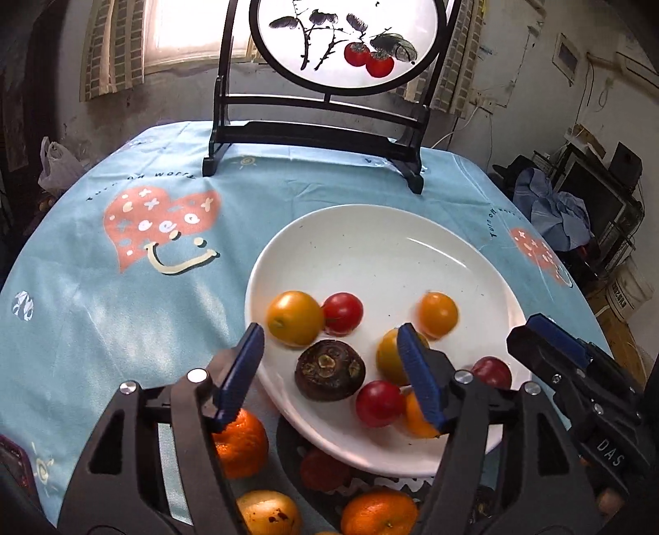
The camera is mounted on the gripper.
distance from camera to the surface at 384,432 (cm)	13.5
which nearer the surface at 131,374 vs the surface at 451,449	surface at 451,449
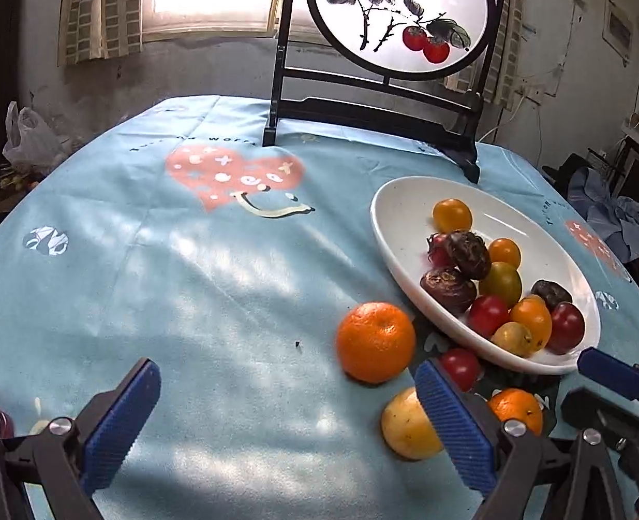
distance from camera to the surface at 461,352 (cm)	17.7
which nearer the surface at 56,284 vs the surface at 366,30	surface at 56,284
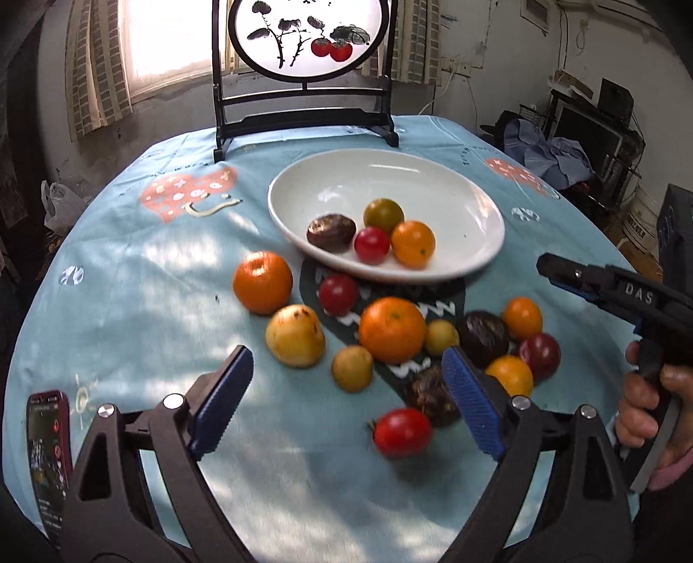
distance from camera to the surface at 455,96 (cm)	102.9
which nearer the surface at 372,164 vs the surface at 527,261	surface at 527,261
